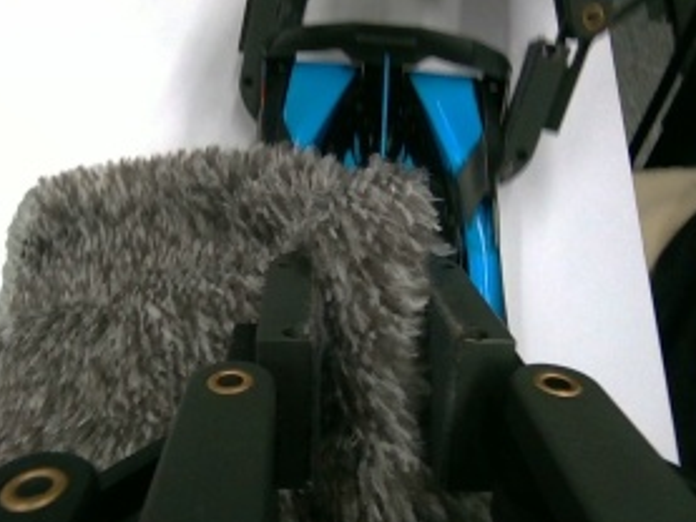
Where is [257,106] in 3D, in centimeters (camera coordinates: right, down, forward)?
(-2.7, -4.5, 15.7)

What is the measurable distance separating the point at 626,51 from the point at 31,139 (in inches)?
51.69

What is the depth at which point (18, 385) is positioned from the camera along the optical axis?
0.099 metres

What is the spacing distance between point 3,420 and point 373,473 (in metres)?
0.068

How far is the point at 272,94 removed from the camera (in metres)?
0.146

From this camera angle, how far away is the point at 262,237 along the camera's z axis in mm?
118

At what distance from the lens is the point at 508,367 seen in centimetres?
7.4

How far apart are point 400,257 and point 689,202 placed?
0.291 meters

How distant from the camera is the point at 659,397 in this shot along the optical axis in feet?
0.485

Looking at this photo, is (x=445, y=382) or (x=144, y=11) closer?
(x=445, y=382)

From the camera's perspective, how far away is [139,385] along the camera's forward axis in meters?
0.099

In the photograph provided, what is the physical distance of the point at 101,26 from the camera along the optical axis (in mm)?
196

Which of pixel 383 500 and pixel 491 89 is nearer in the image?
pixel 383 500

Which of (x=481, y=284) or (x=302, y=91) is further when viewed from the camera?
(x=302, y=91)

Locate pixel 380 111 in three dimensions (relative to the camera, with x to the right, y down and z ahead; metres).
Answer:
(0.008, -0.040, 0.146)

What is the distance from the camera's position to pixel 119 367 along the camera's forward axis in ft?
0.332

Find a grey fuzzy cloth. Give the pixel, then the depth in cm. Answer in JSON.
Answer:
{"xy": [157, 297], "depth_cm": 11.2}
